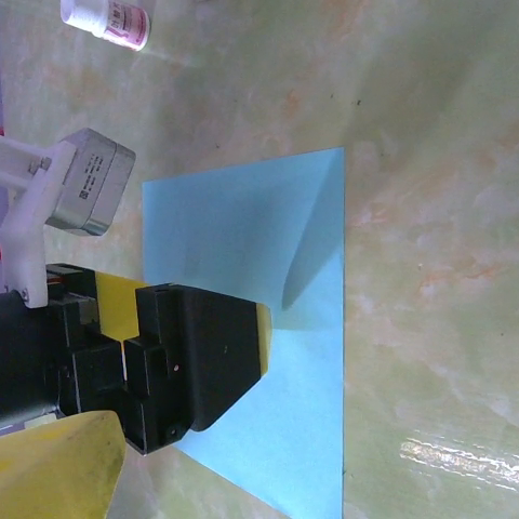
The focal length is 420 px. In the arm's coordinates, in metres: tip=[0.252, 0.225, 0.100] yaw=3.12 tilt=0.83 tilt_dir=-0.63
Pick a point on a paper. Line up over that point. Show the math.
Paper: at (253, 231)
Going straight down, the gripper lands at: (486, 354)
Gap right in the picture ≈ -0.130 m
Gap up in the picture ≈ 0.053 m
Picture right, in the arm's axes = (cos(yaw), sin(yaw)) = (cos(3.12), sin(3.12)) = (-1.000, 0.022)
Picture up, in the arm's axes = (-sin(yaw), cos(yaw)) = (-0.022, -1.000)
Move = gap right × picture right + gap up × picture up = -0.130 × (-1.000, 0.022) + 0.053 × (-0.022, -1.000) = (0.129, -0.056) m
New position = tip + move = (0.252, 0.225) + (0.129, -0.056) = (0.381, 0.169) m
Distance to move = √(0.129² + (-0.056)²) = 0.141 m
Already lined up (within 0.02 m)? 0.141 ≥ 0.02, so no
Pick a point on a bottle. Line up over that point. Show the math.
Bottle: at (117, 22)
Going straight down, the gripper lands at: (486, 354)
Gap right in the picture ≈ -0.238 m
Gap up in the picture ≈ 0.206 m
Picture right, in the arm's axes = (cos(yaw), sin(yaw)) = (cos(3.12), sin(3.12)) = (-1.000, 0.022)
Picture up, in the arm's axes = (-sin(yaw), cos(yaw)) = (-0.022, -1.000)
Move = gap right × picture right + gap up × picture up = -0.238 × (-1.000, 0.022) + 0.206 × (-0.022, -1.000) = (0.233, -0.211) m
New position = tip + move = (0.252, 0.225) + (0.233, -0.211) = (0.485, 0.014) m
Distance to move = √(0.233² + (-0.211)²) = 0.314 m
Already lined up (within 0.02 m)? 0.314 ≥ 0.02, so no
